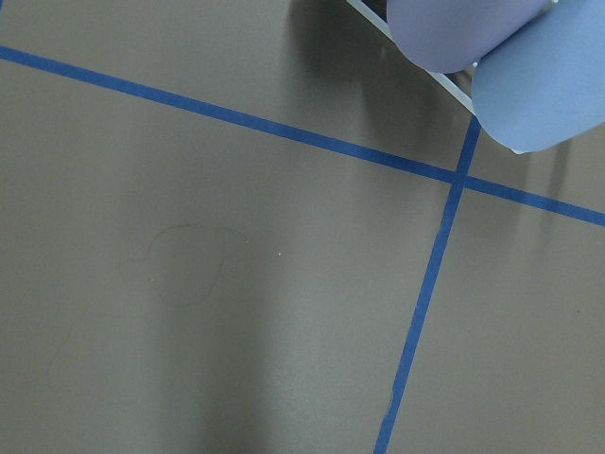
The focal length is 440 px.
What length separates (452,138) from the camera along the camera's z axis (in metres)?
0.345

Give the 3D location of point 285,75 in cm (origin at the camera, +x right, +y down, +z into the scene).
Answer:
(-1.3, -11.8, 34.2)

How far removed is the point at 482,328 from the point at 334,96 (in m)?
0.222

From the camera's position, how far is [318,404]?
0.358 metres

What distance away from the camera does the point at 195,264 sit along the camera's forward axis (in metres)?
0.351

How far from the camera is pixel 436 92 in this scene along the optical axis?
1.123 feet

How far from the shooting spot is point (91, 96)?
1.123 feet

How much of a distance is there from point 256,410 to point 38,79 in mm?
316

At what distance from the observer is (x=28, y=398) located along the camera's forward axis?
1.168 ft

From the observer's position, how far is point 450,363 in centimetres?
35.6

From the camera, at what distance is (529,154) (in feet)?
1.135

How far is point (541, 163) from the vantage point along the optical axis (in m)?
0.346

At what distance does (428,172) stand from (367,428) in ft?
0.707

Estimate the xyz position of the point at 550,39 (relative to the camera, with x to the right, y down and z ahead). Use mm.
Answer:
(125, -94, 219)

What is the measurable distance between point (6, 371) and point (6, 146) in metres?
0.182

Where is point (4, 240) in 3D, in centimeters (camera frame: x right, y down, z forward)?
(-23.9, 1.2, 34.8)

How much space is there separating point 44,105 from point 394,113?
276 millimetres

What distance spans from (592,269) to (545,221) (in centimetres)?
5.5
